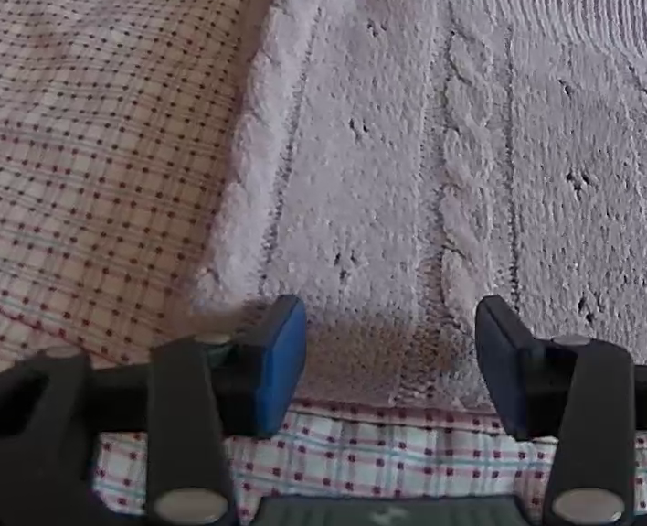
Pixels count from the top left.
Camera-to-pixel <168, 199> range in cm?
I'd say 21.5 cm.
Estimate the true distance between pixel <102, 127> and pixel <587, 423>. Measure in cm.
The distance is about 19.4 cm.
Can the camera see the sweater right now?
Yep
